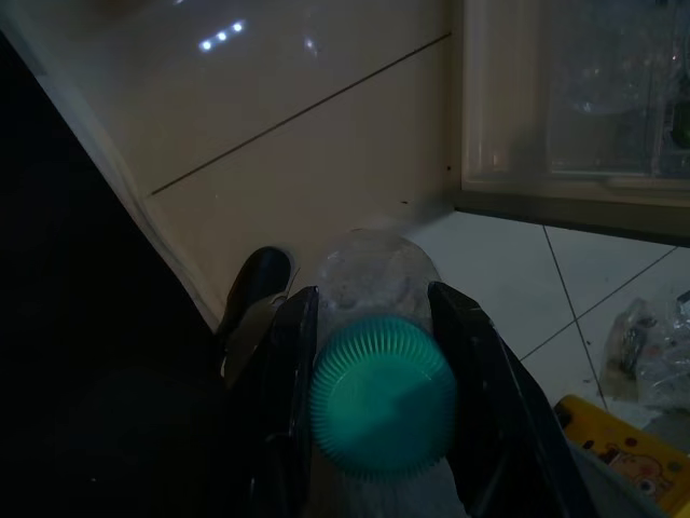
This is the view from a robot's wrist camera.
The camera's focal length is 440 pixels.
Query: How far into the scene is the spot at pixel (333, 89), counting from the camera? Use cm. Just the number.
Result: 65.6
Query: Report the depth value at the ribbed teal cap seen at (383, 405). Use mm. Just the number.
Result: 78
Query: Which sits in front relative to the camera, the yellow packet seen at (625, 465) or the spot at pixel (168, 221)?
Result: spot at pixel (168, 221)
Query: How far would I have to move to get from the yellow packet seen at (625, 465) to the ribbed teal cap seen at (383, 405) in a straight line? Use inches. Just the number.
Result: 33.7
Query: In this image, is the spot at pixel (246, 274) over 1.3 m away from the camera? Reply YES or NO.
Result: NO.
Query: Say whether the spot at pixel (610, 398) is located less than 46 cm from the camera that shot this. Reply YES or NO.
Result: NO.
